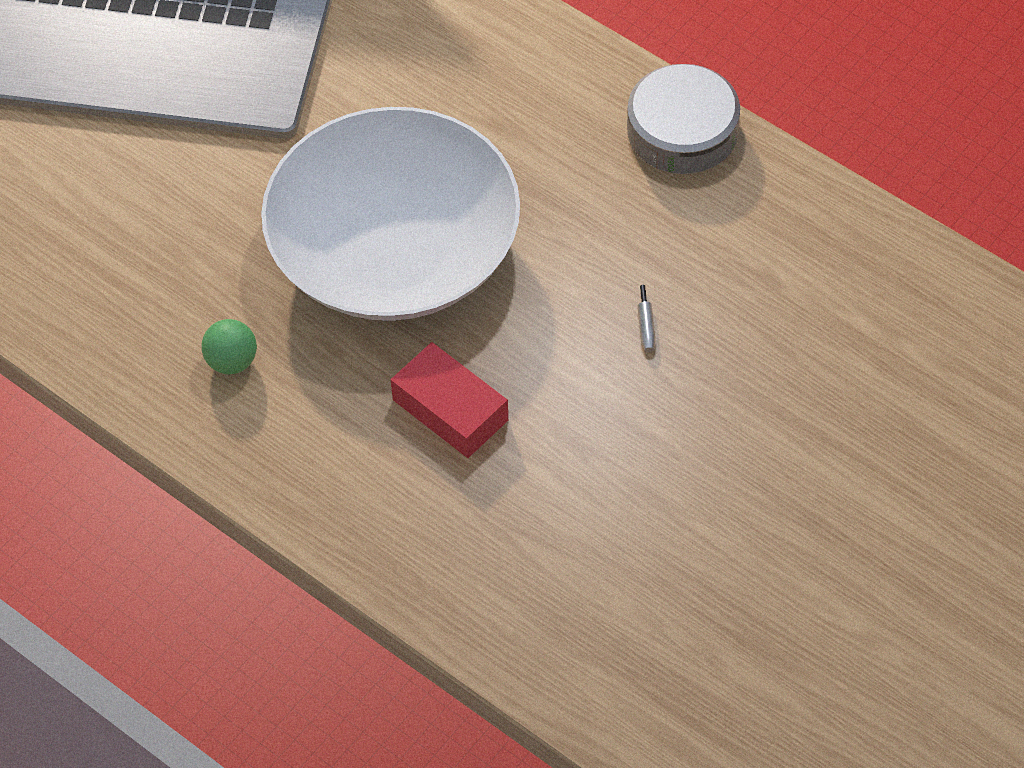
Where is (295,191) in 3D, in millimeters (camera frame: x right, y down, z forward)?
(-161, -143, 2023)

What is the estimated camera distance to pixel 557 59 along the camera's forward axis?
212.3cm

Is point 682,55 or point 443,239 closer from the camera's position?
point 443,239

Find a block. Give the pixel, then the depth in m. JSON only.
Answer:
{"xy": [449, 399], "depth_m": 1.923}

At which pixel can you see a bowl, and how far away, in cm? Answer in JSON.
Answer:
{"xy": [390, 212], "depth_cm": 204.2}

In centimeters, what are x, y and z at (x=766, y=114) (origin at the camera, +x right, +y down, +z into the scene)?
(29.4, -31.2, 314.6)

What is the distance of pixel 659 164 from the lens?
6.732 ft

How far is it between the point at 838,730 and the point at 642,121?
0.503 meters

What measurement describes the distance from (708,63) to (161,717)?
3.353 ft

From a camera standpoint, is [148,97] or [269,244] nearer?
[269,244]

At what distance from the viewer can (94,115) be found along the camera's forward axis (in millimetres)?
2102

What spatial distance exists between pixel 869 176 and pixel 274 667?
2.933ft

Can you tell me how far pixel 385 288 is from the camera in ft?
6.577

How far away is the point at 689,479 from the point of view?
6.282 ft

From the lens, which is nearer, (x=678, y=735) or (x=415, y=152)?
(x=678, y=735)

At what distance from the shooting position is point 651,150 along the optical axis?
2044 mm

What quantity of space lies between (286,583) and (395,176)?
34.29 inches

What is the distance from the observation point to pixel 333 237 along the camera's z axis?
2.030 m

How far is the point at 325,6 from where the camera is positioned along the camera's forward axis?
2.143 meters
